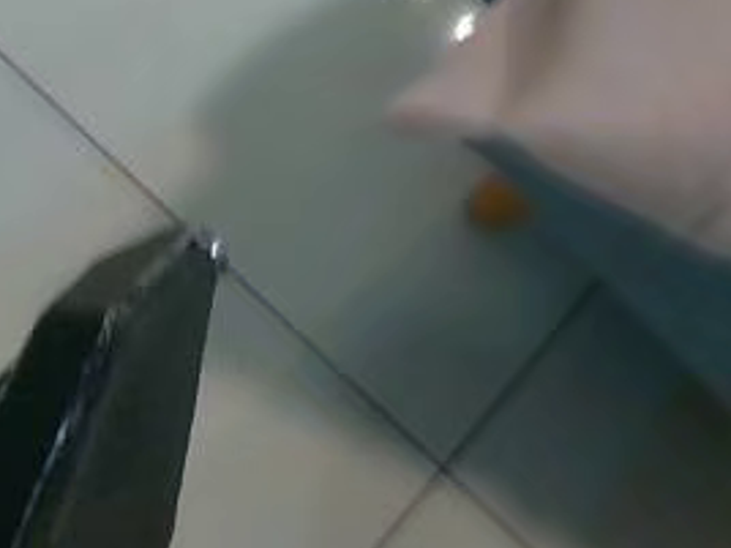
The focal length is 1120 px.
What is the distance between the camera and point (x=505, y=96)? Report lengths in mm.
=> 407 millimetres
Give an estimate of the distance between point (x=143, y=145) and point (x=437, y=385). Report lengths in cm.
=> 29.3 centimetres
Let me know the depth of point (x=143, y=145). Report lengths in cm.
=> 88.2 centimetres
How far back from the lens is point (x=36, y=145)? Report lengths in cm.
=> 86.8 centimetres
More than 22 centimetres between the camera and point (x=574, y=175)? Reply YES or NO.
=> YES
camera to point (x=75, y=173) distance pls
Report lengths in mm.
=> 865 millimetres
